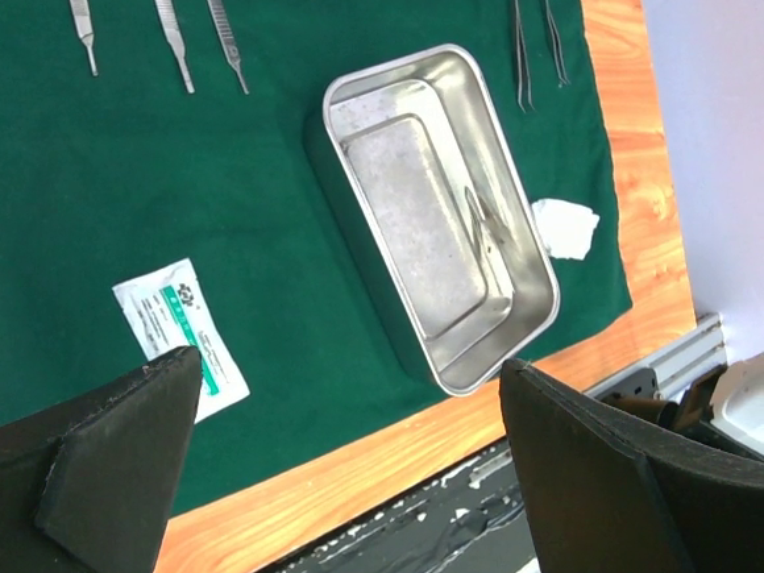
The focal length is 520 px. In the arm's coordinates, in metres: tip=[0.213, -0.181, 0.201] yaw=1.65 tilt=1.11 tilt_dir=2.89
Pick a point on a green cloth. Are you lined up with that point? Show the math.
Green cloth: pixel (71, 182)
Spot straight below the gripper: (179, 365)
Gap right in the picture ≈ -0.067 m
Gap up in the picture ≈ 0.098 m
Picture right, in the arm's axes = (cos(yaw), sin(yaw)) = (cos(1.65), sin(1.65)) = (-0.079, 0.997)
Picture up, in the arm's axes = (-sin(yaw), cos(yaw)) = (-0.997, -0.079)
Move = gap right * picture right + gap up * picture up = -0.067 * (-0.079, 0.997) + 0.098 * (-0.997, -0.079) = (-0.092, -0.075) m
New position = tip + move = (0.213, -0.181) + (-0.092, -0.075) = (0.121, -0.256) m
Length of the move = sqrt((-0.092)^2 + (-0.075)^2) = 0.119 m
Lined up (within 0.02 m)? 0.119 >= 0.02, so no
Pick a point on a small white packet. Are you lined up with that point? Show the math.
Small white packet: pixel (162, 303)
Spot straight below the gripper: (179, 365)
Gap right in the picture ≈ -0.013 m
Gap up in the picture ≈ 0.036 m
Picture right, in the arm's axes = (cos(yaw), sin(yaw)) = (cos(1.65), sin(1.65)) = (-0.079, 0.997)
Picture up, in the arm's axes = (-sin(yaw), cos(yaw)) = (-0.997, -0.079)
Move = gap right * picture right + gap up * picture up = -0.013 * (-0.079, 0.997) + 0.036 * (-0.997, -0.079) = (-0.035, -0.016) m
New position = tip + move = (0.213, -0.181) + (-0.035, -0.016) = (0.178, -0.197) m
Length of the move = sqrt((-0.035)^2 + (-0.016)^2) = 0.038 m
Lined up (within 0.02 m)? 0.038 >= 0.02, so no
